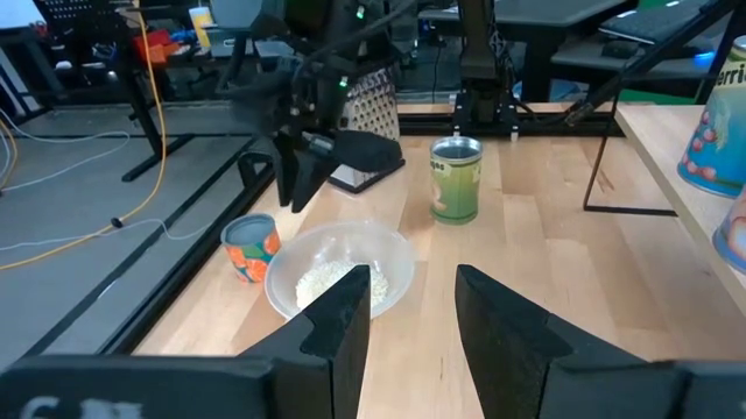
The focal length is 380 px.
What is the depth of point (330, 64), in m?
0.330
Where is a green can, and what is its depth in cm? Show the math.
Position in the image: (455, 150)
Edges: (456, 136), (456, 224)
Apparent size = 224 − 136 = 88 px
Real size ≈ 11.7 cm
Depth = focal length × real size ÷ apparent size = 380 × 11.7 ÷ 88 = 50.5 cm
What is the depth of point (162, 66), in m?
2.108
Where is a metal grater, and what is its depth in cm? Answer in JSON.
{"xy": [368, 114], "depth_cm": 57.2}
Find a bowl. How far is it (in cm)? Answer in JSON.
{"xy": [358, 242], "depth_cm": 45.8}
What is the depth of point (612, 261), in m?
0.430
